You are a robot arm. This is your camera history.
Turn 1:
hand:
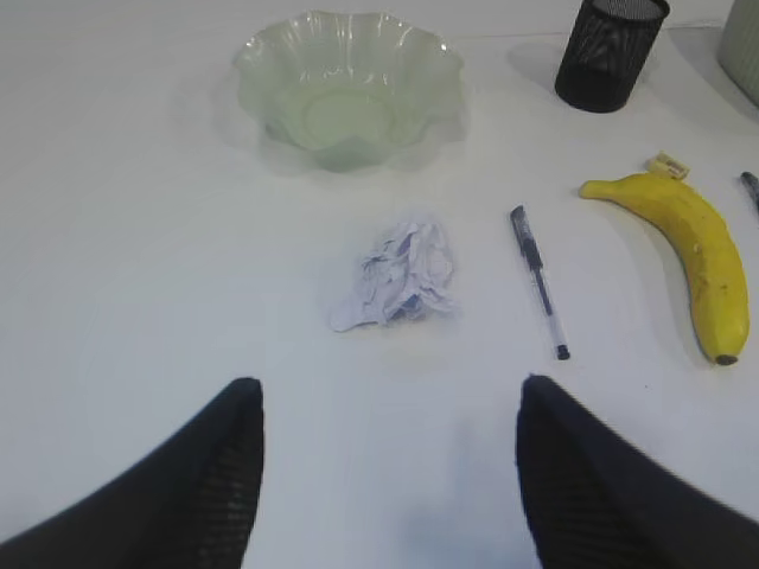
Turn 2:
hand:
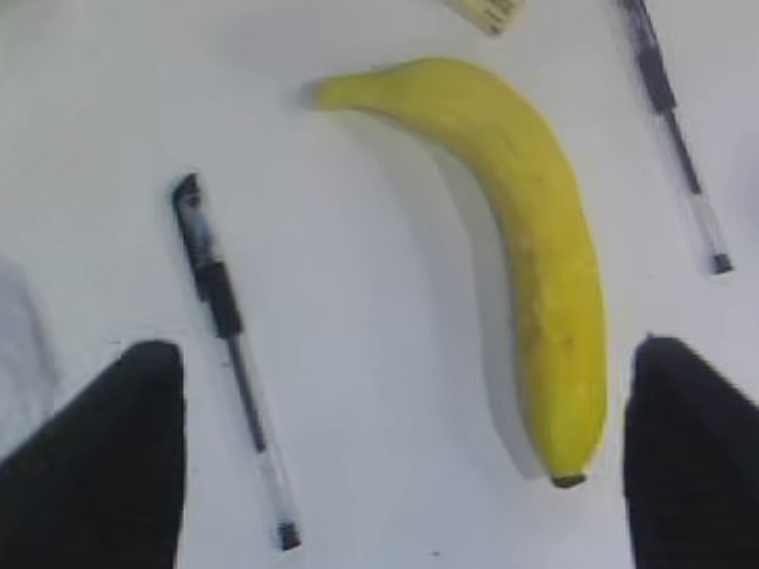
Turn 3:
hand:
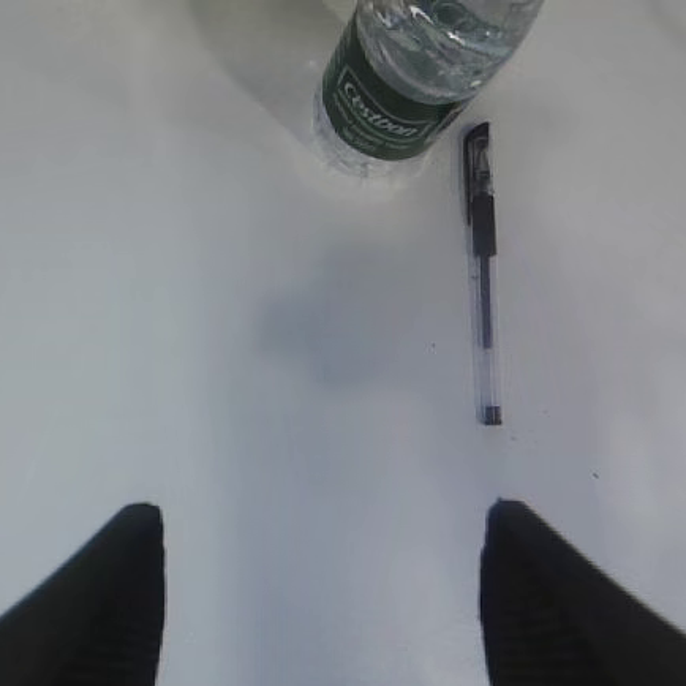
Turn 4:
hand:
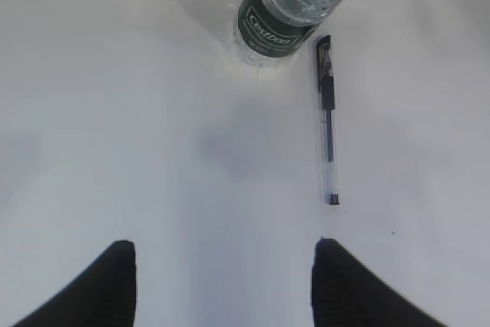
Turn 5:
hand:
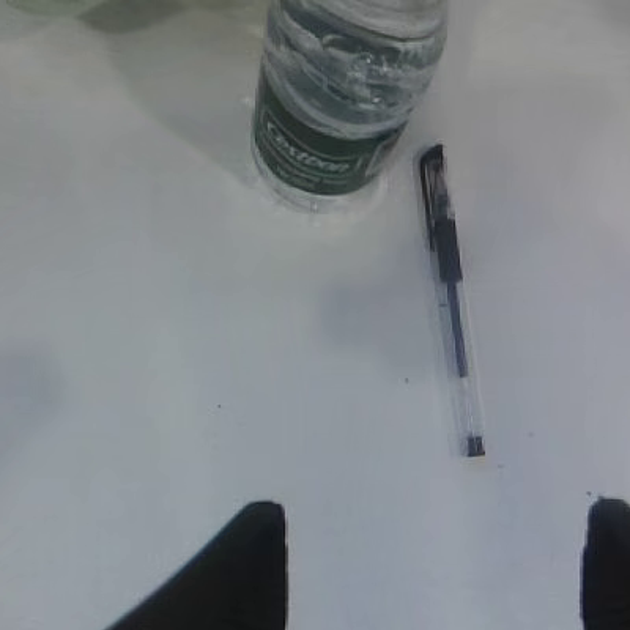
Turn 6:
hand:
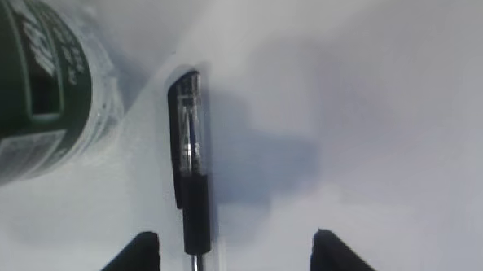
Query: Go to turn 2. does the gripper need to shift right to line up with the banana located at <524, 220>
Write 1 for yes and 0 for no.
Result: 1
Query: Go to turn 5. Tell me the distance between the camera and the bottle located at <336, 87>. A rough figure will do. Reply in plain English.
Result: The photo places the bottle located at <336, 87> at a depth of 26 cm.
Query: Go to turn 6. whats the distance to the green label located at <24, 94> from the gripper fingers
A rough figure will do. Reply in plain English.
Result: Straight-line range from the fingertips to the green label located at <24, 94>: 7 cm.
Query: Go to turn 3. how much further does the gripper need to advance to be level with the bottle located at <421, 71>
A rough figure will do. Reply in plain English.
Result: Only counting the approach direction, the bottle located at <421, 71> is forward of the fingertip plane by 21 cm.
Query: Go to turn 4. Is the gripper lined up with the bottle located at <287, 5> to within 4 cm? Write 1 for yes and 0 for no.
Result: 0
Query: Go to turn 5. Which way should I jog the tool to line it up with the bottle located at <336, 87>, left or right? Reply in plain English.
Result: With the gripper as reference, the bottle located at <336, 87> sits to the left.
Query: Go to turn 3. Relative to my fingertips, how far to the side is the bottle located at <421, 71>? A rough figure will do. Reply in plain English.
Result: The off-center distance of the bottle located at <421, 71> from the gripper centerline is 4 cm to the right.
